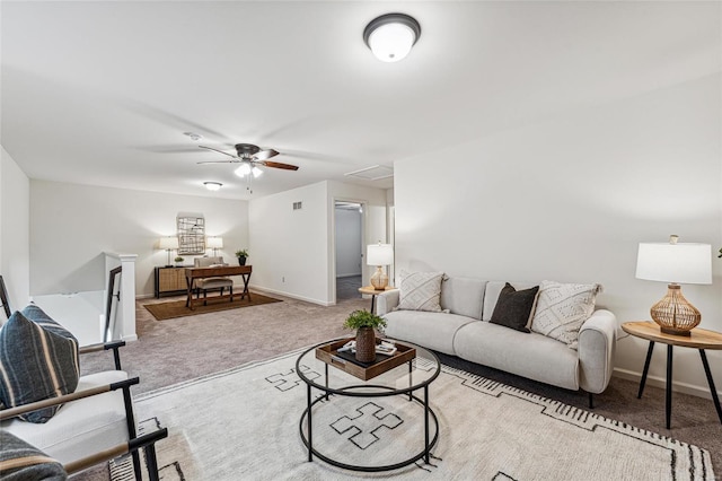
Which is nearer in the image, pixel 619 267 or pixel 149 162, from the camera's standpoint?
pixel 619 267

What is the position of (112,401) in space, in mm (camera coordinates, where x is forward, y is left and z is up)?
(1558, 1236, -799)

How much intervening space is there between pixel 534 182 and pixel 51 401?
12.5ft

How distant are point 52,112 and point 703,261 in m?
5.08

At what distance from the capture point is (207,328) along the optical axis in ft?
14.3

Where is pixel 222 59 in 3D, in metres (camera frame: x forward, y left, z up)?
(2.02, 0.89, 1.16)

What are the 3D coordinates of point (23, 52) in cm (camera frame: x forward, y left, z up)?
(190, 204, 114)

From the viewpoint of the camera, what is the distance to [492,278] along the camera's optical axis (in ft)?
11.6

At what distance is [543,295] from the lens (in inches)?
107

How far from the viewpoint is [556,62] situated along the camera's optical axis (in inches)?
82.8

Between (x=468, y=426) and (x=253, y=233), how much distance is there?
7.21 metres

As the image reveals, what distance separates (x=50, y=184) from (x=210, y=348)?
203 inches

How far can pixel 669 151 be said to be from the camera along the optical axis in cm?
248

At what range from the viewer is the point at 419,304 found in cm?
339

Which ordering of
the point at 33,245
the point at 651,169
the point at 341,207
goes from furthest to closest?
the point at 341,207 → the point at 33,245 → the point at 651,169

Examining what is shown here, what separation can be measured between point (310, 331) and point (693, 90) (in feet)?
14.1

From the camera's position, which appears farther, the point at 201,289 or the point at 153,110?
the point at 201,289

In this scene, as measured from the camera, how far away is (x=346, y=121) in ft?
10.0

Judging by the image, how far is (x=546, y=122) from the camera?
310cm

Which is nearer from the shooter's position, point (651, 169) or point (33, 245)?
point (651, 169)

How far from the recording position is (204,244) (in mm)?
7586

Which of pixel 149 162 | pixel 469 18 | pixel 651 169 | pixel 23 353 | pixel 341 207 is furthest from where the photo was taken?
pixel 341 207

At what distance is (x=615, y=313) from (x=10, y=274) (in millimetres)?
6714
